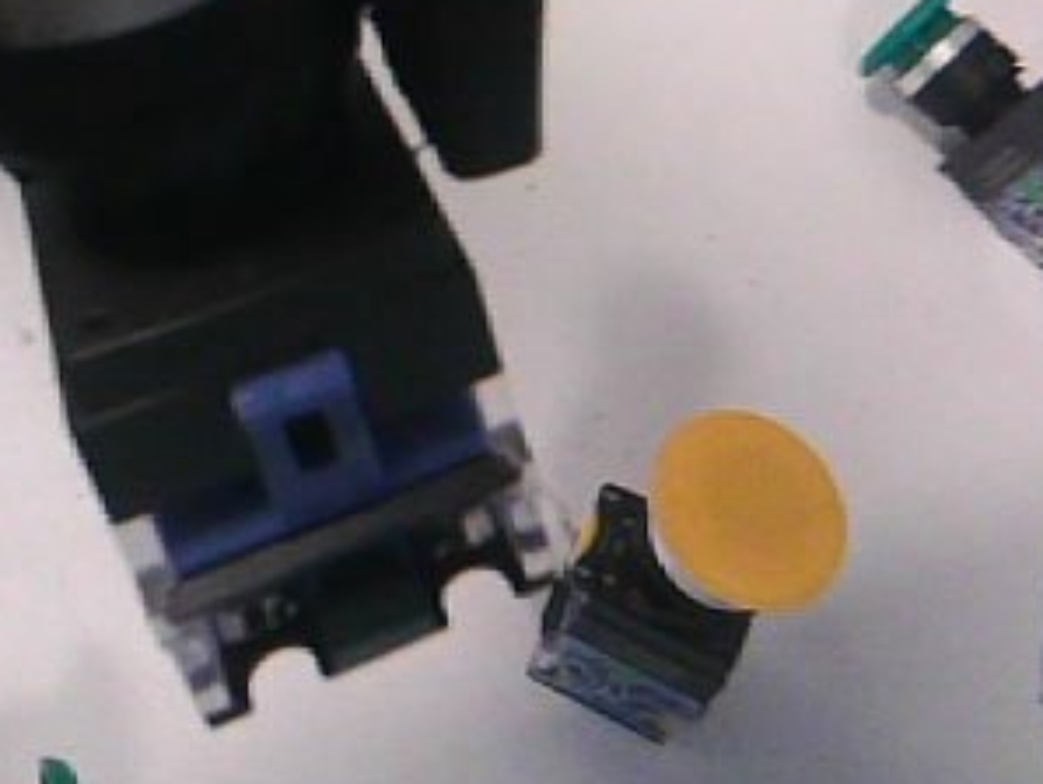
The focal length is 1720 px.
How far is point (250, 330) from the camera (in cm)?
10.6
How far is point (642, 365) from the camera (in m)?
0.420
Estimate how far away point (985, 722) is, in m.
0.396
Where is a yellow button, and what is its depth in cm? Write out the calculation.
Pixel: (747, 509)
Edge pixels: (747, 411), (747, 607)
Apparent span = 607 - 411 = 196 px
Actual span: about 3.8 cm
Distance from the camera = focal length * actual span / apparent span = 1720 * 3.8 / 196 = 33.3 cm
